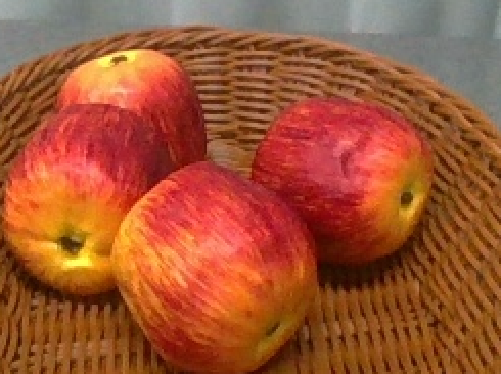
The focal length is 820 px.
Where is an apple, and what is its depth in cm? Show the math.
Position in the image: (213, 260)
Edges: (142, 198), (287, 343)
Span in the image = sqrt((287 - 142)**2 + (343 - 198)**2) = 205 px
Physical span ~ 6.9 cm
Distance = focal length * physical span / span in the image = 820 * 6.9 / 205 = 27.6 cm
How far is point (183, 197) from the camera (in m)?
0.274
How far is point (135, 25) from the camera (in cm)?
68.0
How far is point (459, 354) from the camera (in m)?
0.299
